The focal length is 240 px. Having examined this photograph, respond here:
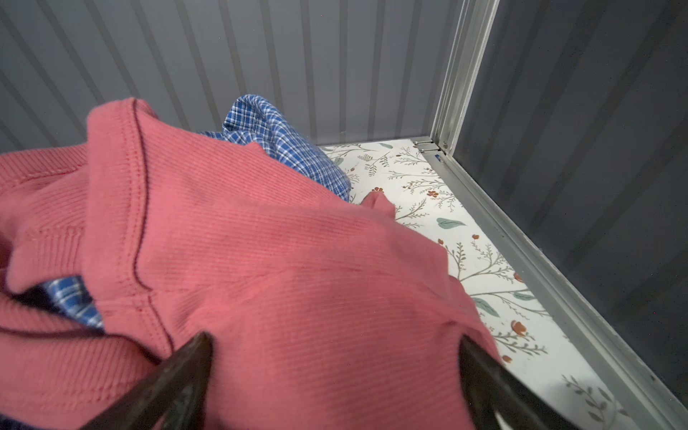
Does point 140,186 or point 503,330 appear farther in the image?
point 503,330

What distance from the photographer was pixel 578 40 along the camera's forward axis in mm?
245

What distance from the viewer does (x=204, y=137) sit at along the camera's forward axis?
0.338ft

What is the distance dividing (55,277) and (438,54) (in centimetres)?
50.0

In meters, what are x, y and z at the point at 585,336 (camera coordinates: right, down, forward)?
(0.227, 0.106, 0.216)

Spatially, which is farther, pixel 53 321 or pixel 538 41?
pixel 538 41

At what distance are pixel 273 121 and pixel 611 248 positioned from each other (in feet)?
1.090

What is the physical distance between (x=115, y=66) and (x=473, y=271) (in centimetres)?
54.8

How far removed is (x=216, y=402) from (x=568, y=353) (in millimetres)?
249

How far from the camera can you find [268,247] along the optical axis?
87 millimetres

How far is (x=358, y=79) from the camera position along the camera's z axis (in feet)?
1.360

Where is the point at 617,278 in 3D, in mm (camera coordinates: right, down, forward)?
(276, 61, 234)

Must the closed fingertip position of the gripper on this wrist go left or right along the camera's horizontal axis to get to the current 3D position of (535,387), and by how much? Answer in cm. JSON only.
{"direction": "right", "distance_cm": 14.5}

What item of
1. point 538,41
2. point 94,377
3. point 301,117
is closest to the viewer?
point 94,377

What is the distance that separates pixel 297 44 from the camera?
37.3cm

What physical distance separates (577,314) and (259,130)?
325 mm

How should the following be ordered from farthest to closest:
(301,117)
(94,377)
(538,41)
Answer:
(301,117), (538,41), (94,377)

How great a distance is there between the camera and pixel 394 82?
42.5cm

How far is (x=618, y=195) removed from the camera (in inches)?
8.88

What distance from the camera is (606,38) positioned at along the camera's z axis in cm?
22.3

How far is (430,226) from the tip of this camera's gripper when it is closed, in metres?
0.229

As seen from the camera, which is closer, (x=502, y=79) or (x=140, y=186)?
(x=140, y=186)

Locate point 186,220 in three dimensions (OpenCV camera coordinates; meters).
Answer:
(-0.052, 0.003, 0.086)

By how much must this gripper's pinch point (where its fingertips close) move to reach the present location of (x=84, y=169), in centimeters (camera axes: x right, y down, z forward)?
(-9.8, -6.6, 0.2)

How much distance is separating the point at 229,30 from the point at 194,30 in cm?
4.9

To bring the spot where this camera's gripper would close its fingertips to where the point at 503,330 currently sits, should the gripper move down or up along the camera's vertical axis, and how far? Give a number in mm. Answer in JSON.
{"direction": "down", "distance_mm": 42}

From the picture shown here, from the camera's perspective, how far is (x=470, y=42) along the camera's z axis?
38.1cm
